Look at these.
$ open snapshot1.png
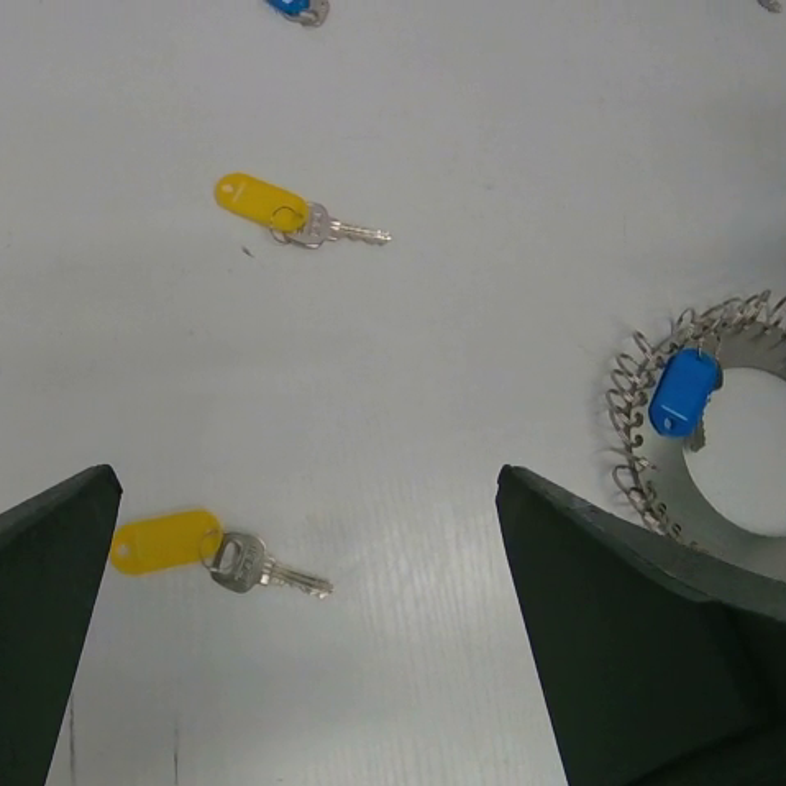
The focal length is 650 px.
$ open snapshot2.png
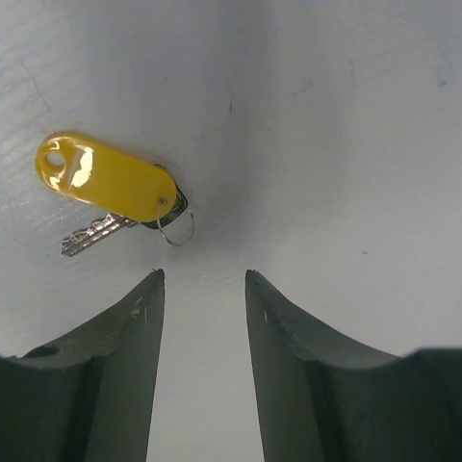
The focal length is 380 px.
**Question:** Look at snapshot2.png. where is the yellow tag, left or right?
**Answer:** Left.

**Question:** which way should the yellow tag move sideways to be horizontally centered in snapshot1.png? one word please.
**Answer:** Right.

